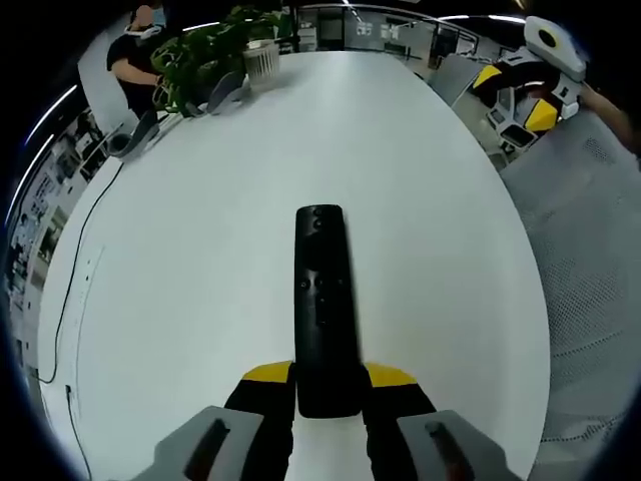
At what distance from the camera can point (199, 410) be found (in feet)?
0.334

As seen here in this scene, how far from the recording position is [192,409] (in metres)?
0.101

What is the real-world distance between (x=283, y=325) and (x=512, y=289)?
19.6 cm

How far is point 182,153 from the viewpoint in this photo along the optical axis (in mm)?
253

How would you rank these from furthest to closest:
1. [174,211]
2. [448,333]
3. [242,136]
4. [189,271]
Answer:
[242,136]
[174,211]
[189,271]
[448,333]

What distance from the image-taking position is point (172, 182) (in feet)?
0.711

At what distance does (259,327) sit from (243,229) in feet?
0.281

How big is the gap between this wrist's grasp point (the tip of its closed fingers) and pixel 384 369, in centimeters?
4.2

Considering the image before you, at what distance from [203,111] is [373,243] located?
48.3 cm

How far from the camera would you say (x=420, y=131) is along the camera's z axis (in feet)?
0.822

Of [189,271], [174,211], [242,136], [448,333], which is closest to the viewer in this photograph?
[448,333]

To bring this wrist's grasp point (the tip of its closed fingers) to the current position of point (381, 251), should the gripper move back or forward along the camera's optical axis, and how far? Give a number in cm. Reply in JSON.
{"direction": "forward", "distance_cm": 3.5}

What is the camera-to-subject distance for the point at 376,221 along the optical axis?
0.172m

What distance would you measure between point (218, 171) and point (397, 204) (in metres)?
0.207

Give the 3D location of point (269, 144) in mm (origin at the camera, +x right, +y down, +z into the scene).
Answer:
(-80, -146, 235)

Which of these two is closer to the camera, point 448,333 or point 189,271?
point 448,333

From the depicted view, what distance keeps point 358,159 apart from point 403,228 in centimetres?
9.9

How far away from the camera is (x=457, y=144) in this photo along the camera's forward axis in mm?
241

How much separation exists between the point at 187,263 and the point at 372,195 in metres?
0.179

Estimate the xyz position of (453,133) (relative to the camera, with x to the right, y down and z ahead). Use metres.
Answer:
(0.196, -0.202, 0.257)

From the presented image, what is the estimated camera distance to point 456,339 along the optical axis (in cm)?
12.5

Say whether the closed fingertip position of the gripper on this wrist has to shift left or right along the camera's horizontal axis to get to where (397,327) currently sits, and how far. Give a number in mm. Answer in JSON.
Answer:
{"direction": "right", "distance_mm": 46}

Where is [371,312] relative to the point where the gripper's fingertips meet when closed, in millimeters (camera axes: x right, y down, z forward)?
(29, -15, 14)

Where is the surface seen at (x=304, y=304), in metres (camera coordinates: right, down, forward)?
(-0.016, 0.026, 0.121)

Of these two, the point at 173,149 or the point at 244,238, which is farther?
the point at 173,149

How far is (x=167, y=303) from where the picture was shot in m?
0.140

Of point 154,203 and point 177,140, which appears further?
point 177,140
